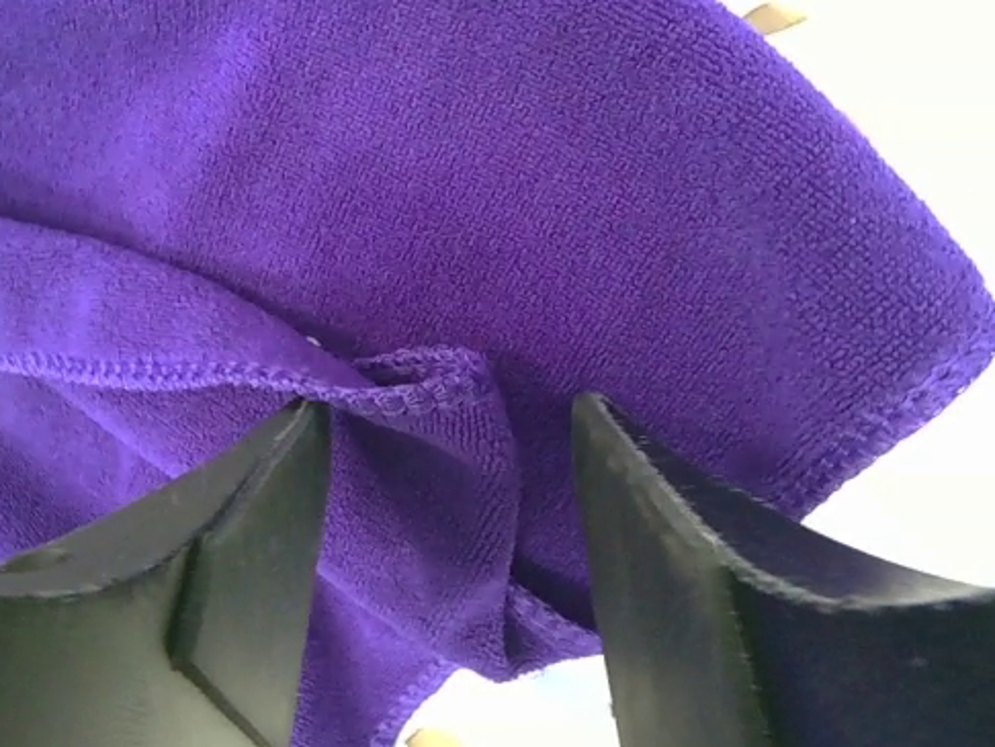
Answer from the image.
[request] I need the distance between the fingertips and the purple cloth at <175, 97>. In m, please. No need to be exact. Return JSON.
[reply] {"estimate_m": 0.08}
